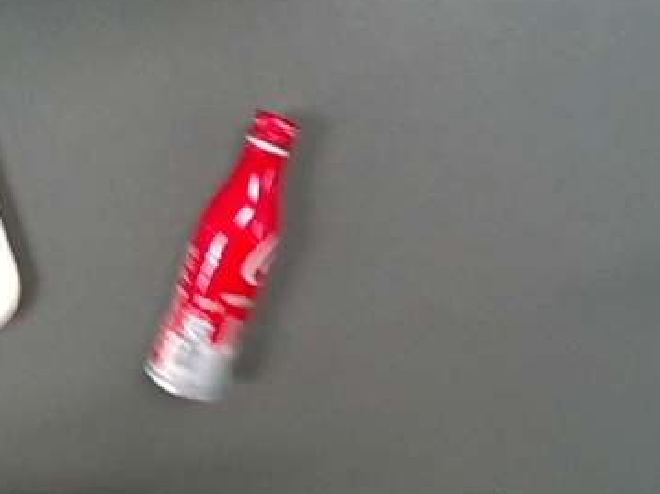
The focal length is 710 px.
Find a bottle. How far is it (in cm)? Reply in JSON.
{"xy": [227, 258], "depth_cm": 43.5}
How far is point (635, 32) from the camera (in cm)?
45.1
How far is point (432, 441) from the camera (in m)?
0.500
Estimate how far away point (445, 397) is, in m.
0.494
